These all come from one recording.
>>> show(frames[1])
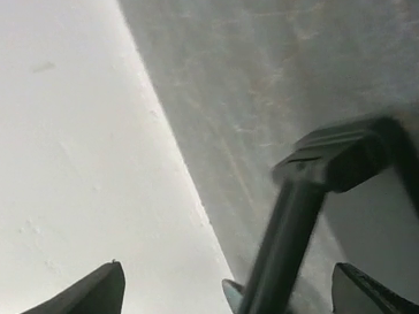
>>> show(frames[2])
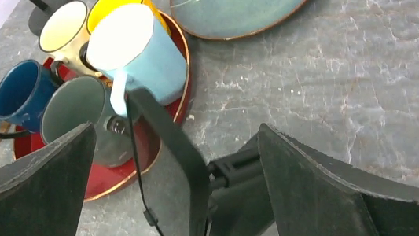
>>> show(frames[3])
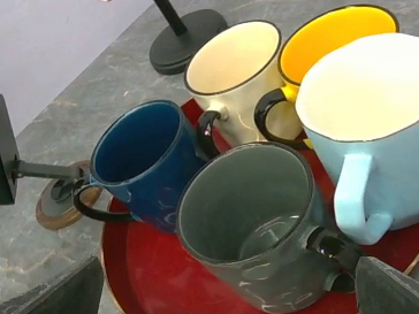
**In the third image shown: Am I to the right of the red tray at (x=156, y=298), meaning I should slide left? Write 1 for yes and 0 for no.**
1

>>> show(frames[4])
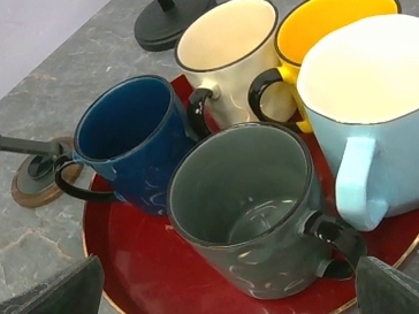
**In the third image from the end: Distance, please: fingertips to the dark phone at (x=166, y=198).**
0.07 metres.

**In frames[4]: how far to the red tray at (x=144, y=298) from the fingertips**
0.22 metres.

